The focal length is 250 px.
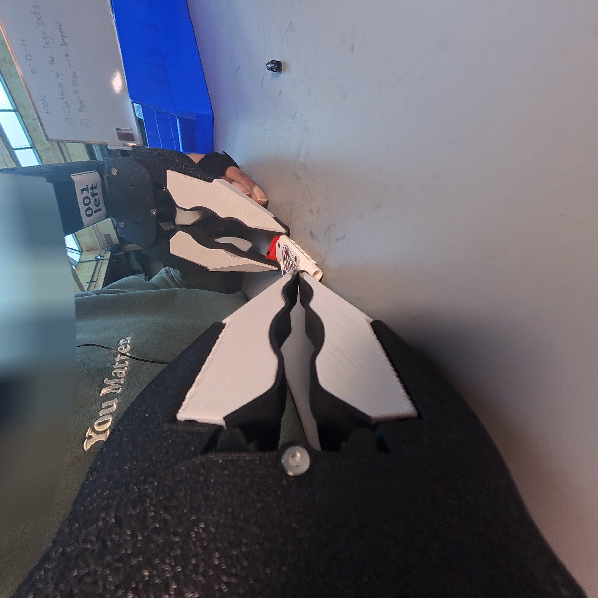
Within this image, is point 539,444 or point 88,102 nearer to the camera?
point 539,444

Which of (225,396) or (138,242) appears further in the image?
(138,242)

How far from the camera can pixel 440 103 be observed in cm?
7.4

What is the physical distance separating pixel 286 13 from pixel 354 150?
10.5 centimetres

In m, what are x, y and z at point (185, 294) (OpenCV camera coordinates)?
(-0.172, -0.007, 0.380)

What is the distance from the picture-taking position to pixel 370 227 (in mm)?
110

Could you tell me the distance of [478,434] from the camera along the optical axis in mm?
60

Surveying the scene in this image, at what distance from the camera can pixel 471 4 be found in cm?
6.3

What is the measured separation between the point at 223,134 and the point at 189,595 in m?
0.415

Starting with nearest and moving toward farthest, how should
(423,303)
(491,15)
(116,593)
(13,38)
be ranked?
(116,593), (491,15), (423,303), (13,38)

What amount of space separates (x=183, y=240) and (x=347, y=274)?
15.4cm

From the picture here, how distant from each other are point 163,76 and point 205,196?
30.0 centimetres

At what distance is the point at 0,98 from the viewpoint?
3912mm

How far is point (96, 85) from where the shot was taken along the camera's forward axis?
176.4 cm

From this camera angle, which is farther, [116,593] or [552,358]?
[552,358]

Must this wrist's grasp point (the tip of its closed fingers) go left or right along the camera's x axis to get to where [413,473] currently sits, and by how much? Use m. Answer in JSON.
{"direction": "right", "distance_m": 0.023}

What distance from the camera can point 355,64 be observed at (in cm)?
10.2

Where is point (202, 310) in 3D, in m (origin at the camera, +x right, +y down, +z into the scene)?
(-0.140, 0.017, 0.366)

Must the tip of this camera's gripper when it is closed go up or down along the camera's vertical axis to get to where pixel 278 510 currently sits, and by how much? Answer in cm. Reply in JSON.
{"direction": "down", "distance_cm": 5.2}

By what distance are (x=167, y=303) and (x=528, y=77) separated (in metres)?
0.400

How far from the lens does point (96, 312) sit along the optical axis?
0.319 metres

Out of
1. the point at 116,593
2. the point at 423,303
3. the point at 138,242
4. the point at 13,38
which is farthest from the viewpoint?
the point at 13,38

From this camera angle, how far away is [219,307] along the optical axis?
372mm

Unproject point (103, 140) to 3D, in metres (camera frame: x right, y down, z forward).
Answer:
(-1.495, -1.209, 1.916)

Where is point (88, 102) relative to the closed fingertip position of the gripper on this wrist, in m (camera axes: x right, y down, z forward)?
(-1.499, -1.389, 1.635)

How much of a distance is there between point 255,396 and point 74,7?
273.8 cm

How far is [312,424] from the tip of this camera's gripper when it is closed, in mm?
143
